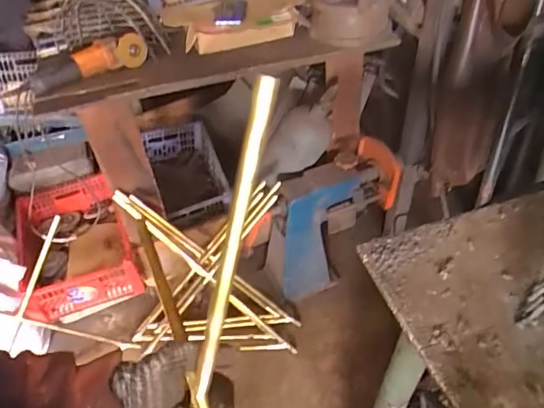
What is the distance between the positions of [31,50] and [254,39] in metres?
0.632

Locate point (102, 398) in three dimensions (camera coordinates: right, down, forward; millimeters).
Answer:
(-153, 176, 426)

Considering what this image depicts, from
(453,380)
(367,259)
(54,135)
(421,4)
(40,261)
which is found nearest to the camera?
(453,380)

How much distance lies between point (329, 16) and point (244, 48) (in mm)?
210

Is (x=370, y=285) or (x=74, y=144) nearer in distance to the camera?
(x=370, y=285)

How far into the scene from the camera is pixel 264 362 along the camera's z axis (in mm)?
1336

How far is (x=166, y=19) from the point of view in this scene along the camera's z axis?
1238mm

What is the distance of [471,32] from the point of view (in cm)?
97.3

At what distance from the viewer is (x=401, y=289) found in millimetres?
519

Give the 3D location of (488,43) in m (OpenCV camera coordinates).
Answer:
(0.445, -0.328, 0.965)

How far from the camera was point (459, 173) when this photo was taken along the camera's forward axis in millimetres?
1170

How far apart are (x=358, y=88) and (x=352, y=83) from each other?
0.033 m

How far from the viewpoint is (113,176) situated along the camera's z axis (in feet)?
3.909

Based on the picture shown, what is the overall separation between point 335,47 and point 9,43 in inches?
36.02

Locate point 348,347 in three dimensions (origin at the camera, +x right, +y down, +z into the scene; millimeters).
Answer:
(211, 397, 1297)

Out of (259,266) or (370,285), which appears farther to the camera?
(259,266)

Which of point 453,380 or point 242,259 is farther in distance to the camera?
point 242,259

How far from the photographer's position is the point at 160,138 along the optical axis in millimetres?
1611

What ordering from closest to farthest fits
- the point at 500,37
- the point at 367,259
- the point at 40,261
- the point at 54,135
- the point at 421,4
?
the point at 367,259, the point at 500,37, the point at 421,4, the point at 40,261, the point at 54,135

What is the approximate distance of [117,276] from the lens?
129.3 centimetres

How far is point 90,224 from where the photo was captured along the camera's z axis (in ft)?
4.919

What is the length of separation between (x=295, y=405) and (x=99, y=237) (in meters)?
0.747

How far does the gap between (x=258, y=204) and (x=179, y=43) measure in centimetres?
46.1
